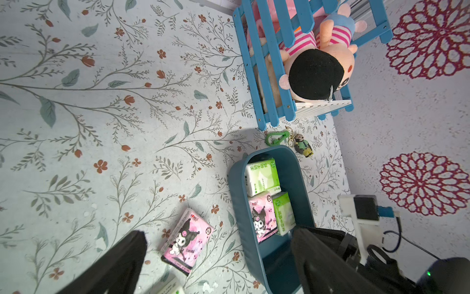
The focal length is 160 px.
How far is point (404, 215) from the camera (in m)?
0.523
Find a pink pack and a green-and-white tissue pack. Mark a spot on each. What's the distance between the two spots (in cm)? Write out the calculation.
Pink pack: at (182, 249), depth: about 24.7 cm
Green-and-white tissue pack: at (262, 179), depth: about 30.9 cm
Gap across the image: about 16.0 cm
Depth gap = 30.9 - 24.7 = 6.2 cm
Total distance = sqrt(gap across the image^2 + depth gap^2) = sqrt(16.0^2 + 6.2^2) = 17.2 cm
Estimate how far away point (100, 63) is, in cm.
26.3
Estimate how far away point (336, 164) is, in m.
0.586
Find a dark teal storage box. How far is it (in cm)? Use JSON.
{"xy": [268, 256], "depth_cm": 35.7}
